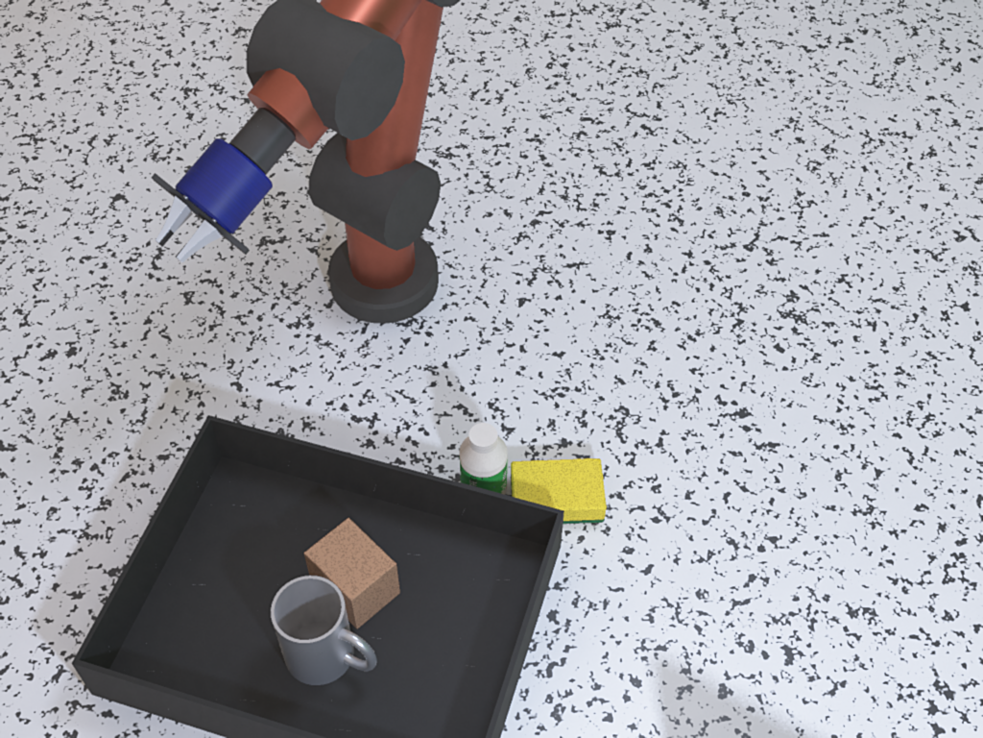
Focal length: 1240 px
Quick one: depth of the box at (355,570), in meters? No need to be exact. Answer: 1.2 m.
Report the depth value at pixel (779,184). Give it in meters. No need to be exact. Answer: 1.7 m.
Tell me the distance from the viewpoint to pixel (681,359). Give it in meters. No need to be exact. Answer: 1.5 m.
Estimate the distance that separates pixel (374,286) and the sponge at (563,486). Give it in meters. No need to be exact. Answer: 0.4 m.
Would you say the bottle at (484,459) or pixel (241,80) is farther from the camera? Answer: Pixel (241,80).
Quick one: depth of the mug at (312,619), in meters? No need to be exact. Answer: 1.3 m.
